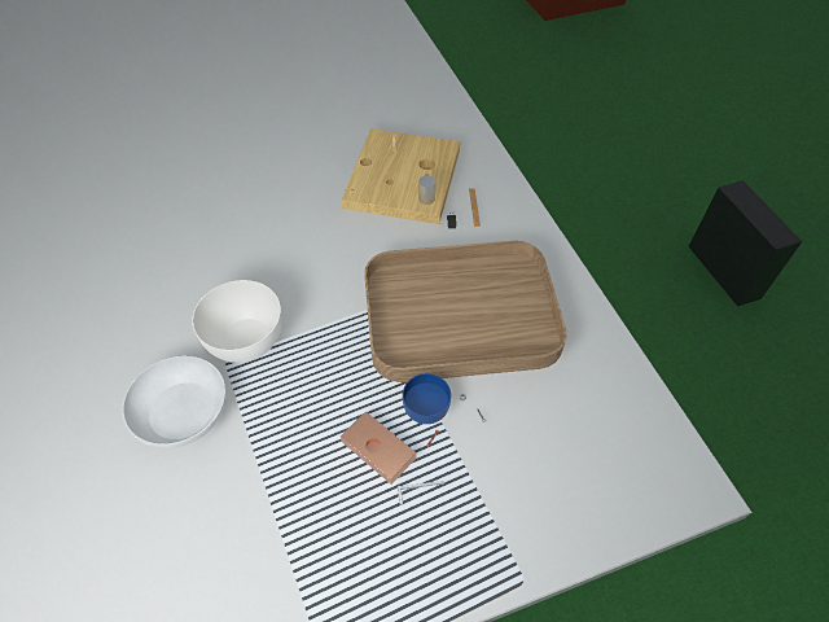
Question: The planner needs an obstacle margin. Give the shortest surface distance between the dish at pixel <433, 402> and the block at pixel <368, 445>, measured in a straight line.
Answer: 4.1 cm.

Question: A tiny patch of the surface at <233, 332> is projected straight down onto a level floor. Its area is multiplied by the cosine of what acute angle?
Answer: 1 degree.

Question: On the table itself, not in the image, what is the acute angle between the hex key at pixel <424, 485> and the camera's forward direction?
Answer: 82 degrees.

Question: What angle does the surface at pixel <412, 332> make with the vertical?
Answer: 90 degrees.

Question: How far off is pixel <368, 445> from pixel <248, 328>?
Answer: 29.6 cm.

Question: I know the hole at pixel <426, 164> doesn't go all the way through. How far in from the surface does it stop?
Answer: 2.2 cm.

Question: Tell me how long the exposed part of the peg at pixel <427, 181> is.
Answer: 4.4 cm.

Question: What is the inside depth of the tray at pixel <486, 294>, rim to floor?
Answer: 3.3 cm.

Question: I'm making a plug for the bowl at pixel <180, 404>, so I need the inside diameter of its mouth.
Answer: 14.3 cm.

